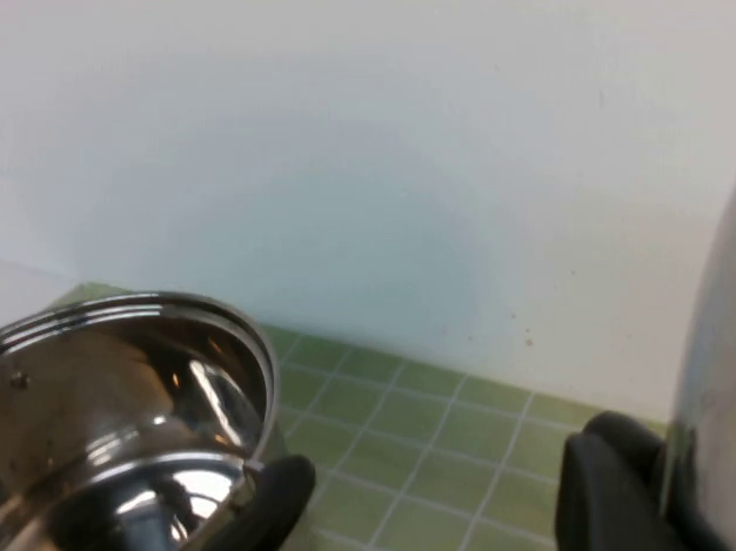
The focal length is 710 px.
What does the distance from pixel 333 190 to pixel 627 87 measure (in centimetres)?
19.8

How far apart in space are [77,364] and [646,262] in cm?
33.2

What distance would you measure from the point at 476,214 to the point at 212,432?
20.6 centimetres

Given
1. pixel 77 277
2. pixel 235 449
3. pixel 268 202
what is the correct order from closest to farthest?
pixel 235 449 → pixel 268 202 → pixel 77 277

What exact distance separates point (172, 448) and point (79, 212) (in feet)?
0.934

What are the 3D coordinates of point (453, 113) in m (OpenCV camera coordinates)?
(0.047, -0.090, 0.399)

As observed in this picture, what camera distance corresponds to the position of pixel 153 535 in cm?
40.4

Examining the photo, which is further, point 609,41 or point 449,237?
point 449,237

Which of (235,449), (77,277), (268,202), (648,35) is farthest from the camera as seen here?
(77,277)

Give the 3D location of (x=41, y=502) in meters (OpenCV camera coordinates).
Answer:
(-0.191, 0.133, 0.417)

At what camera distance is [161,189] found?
556mm

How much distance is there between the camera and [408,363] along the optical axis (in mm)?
526

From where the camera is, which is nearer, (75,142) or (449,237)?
(449,237)

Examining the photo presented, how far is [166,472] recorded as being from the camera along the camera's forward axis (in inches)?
16.78

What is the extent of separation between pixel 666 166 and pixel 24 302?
1.761 ft

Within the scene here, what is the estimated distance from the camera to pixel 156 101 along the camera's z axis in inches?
19.62

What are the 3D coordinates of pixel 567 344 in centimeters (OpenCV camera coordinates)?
(12.8, 4.5, 46.0)

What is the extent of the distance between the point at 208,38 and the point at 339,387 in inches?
9.84

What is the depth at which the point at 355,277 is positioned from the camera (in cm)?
51.7

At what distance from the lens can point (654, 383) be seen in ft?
1.461

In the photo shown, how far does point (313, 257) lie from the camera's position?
0.525 meters

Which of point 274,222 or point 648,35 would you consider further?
point 274,222

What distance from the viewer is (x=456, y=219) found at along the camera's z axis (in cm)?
44.3
